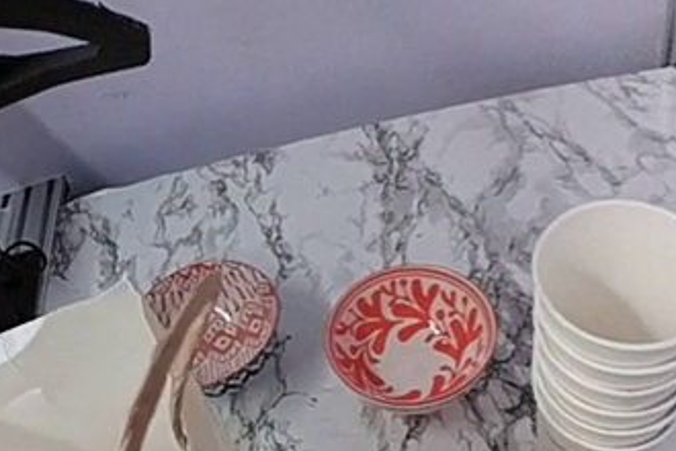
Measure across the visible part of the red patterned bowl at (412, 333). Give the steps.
Physical size: about 11.4 cm
Edge pixels: (328, 339), (496, 339)
Apparent size = 496 - 328 = 168 px
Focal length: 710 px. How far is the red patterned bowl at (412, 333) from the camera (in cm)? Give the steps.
Distance = focal length * physical size / apparent size = 710 * 11.4 / 168 = 48.2 cm
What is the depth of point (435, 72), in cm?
71.6
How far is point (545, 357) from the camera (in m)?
0.323
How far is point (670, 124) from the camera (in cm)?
61.1
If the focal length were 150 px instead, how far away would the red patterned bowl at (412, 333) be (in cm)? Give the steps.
Distance = focal length * physical size / apparent size = 150 * 11.4 / 168 = 10.2 cm
